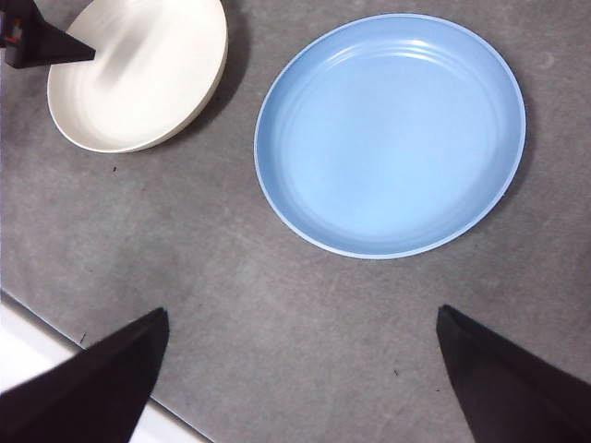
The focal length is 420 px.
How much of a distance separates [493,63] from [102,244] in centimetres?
36.1

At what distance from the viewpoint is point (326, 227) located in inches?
12.75

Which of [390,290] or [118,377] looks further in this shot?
[390,290]

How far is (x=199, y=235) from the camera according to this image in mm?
361

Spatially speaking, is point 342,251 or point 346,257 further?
point 346,257

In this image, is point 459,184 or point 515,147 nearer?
point 515,147

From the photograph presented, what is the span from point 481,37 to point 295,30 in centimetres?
16.4

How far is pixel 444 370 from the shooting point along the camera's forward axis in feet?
0.923

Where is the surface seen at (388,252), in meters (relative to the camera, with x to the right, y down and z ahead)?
(0.061, 0.023, 0.296)

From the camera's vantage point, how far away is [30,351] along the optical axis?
0.375 meters

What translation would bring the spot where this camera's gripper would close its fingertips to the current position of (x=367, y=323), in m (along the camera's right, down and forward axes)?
(0.046, 0.046, 0.180)

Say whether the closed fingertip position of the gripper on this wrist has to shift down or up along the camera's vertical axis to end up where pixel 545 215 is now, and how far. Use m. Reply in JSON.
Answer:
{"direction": "up", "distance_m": 0.033}

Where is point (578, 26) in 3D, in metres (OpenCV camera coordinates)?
(0.214, -0.151, 0.322)

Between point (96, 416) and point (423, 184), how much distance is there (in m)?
0.274

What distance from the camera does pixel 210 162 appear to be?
37.8 centimetres

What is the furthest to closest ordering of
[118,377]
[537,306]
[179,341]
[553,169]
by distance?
1. [179,341]
2. [553,169]
3. [537,306]
4. [118,377]

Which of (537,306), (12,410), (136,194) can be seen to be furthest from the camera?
(136,194)

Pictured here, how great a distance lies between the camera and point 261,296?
33.1 cm

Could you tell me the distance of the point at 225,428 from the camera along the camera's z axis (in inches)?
12.22

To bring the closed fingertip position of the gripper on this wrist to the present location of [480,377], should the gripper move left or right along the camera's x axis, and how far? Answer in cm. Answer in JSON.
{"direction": "right", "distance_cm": 4.0}

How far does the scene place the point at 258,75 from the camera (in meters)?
0.391

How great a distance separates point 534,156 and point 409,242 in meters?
0.111

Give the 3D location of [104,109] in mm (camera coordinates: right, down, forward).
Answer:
(-198, -111, 418)

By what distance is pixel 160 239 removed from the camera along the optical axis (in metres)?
0.370

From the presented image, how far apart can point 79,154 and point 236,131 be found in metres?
0.172

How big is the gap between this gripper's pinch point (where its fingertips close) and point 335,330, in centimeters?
19.4

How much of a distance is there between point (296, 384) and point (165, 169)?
0.225 m
